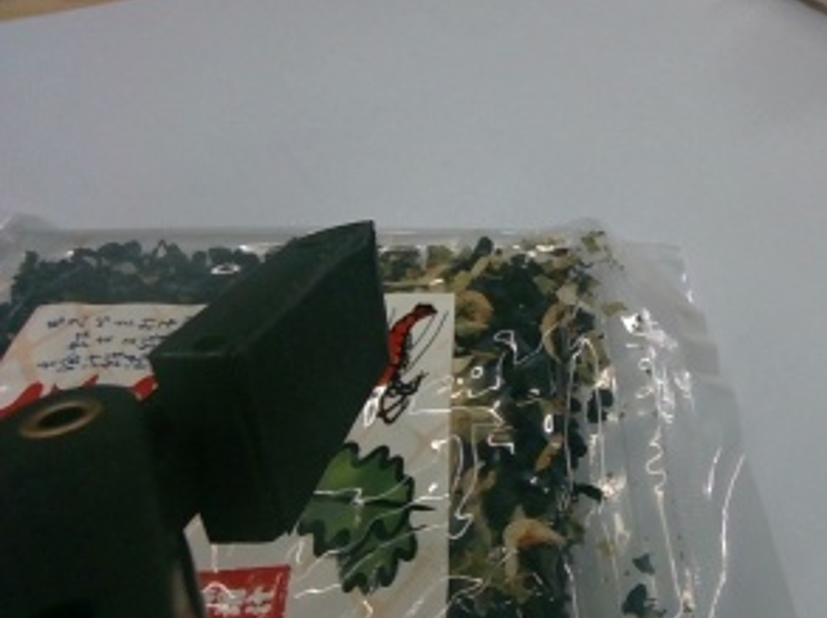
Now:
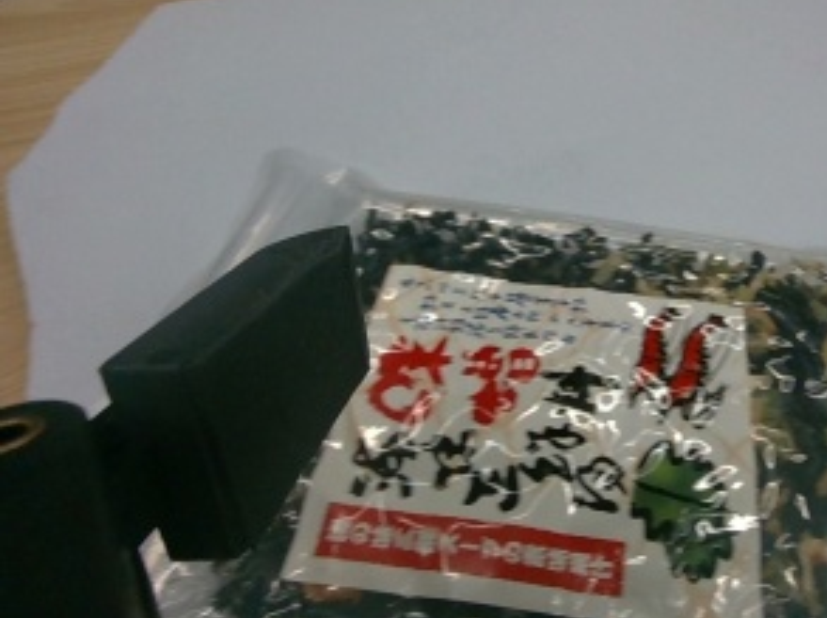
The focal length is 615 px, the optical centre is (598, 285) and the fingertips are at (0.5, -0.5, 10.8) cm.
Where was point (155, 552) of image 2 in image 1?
out of view
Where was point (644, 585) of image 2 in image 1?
[310, 609]
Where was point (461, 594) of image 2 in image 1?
out of view
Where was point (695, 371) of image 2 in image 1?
[394, 364]
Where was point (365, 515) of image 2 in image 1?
out of view
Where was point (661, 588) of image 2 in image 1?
[331, 608]
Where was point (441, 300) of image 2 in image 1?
[97, 335]
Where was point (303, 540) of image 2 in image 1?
out of view
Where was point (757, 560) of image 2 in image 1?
[450, 553]
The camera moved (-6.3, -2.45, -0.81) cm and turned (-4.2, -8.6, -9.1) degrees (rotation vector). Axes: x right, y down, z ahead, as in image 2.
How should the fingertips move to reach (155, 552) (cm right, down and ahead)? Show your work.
Same point in image 1: out of view, so can't triangulate
Depth ~ 14.2 cm
Right of the camera ~ -10.4 cm
Down from the camera ~ 6.2 cm
Offset = (right, down, depth) - fingertips = (-10.4, 6.2, 14.2) - (0.5, -0.5, 10.8) = (-10.9, 6.7, 3.4) cm
Between the fingers? no
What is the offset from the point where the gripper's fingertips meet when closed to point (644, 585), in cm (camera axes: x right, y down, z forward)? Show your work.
Same point in image 1: (310, 609)
Lens distortion: small
With the camera's turn undone = (310, 609) rotated by (4.2, 8.6, 9.1) degrees = (384, 499)
Parallax in x = 384 - 644 = -260 px
Pixels from centre = 384 - 598 = -214 px
Depth = (focal length * move right - pixels from centre * move ahead) / parallax = (615 * (-6.3) - (-214) * (-0.81)) / (-260) = (-3874.5 - 173.34) / (-260) = -4047.84 / (-260) = 15.6 cm
Right of the camera = (x - centre x) * depth / focal length = (644 - 598) * 15.6 / 615 = 1.2 cm
Down from the camera = (y - centre y) * depth / focal length = (585 - 285) * 15.6 / 615 = 7.6 cm
Offset = (right, down, depth) - fingertips = (1.2, 7.6, 15.6) - (0.5, -0.5, 10.8) = (0.7, 8.1, 4.8) cm
Between the fingers? no
